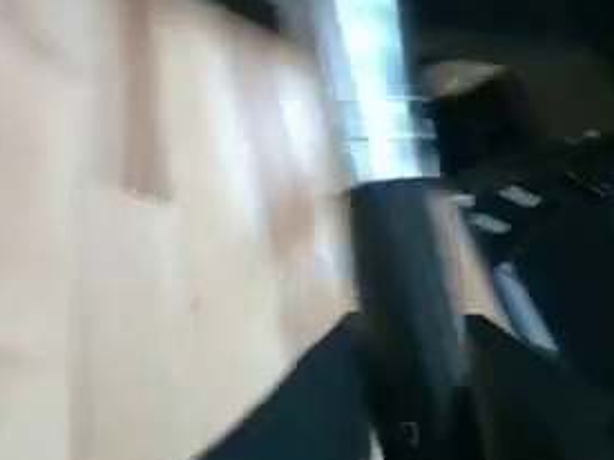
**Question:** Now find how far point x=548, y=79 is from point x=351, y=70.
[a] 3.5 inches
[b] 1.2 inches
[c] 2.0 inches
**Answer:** c

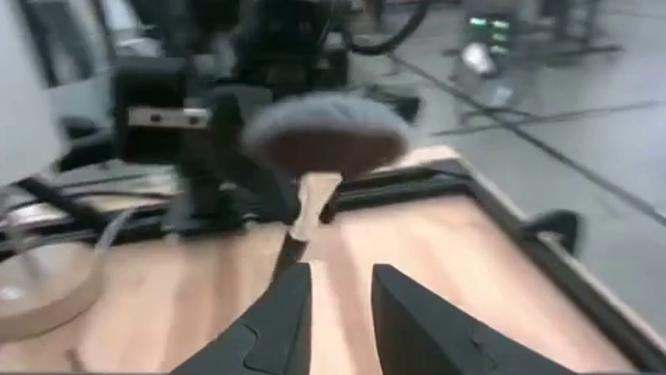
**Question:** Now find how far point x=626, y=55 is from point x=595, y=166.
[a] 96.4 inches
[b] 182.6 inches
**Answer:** a

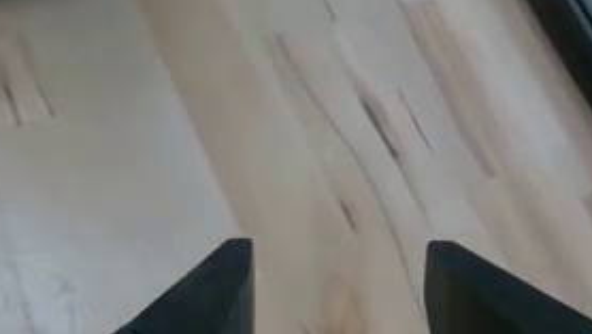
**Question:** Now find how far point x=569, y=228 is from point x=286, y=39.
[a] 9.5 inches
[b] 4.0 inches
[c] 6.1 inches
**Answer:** c

